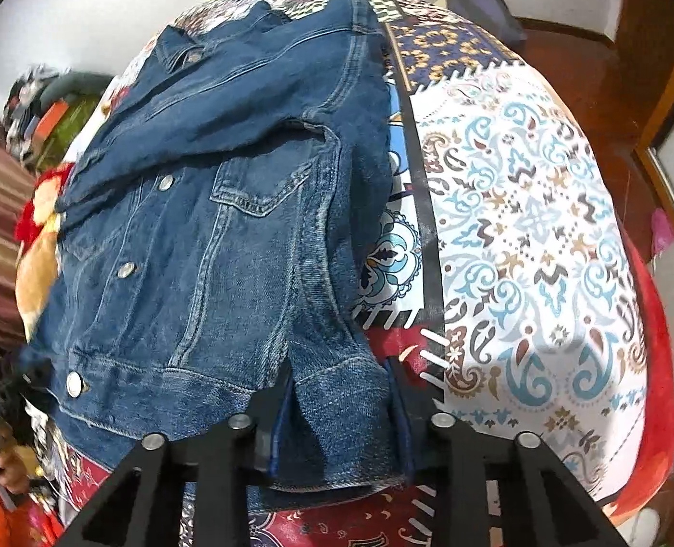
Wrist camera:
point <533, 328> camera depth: 4 inches
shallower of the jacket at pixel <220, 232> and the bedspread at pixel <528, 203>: the bedspread
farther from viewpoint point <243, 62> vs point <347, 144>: point <243, 62>
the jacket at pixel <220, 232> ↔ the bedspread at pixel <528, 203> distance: 7 inches
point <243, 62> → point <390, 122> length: 7 inches
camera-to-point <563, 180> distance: 4 inches
